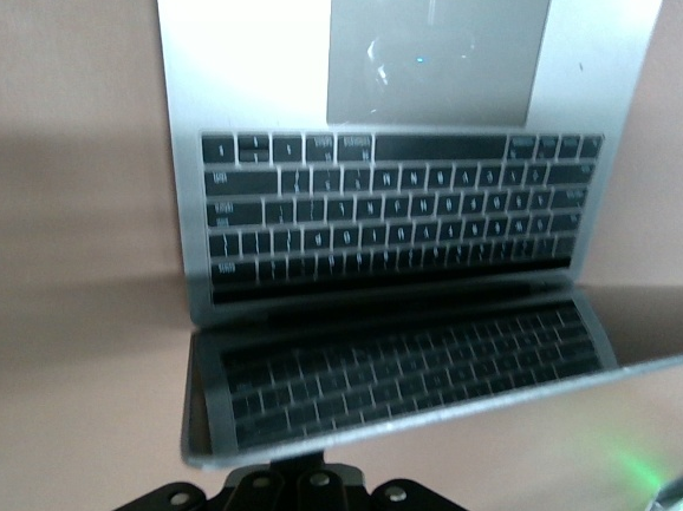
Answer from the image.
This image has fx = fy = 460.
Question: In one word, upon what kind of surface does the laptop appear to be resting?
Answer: Table

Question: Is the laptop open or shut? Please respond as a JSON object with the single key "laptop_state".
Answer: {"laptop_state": "open"}

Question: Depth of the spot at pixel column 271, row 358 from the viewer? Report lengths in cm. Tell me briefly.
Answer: Somewhere near 26.6cm.

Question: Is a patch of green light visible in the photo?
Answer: Yes, a patch of green light is visible.

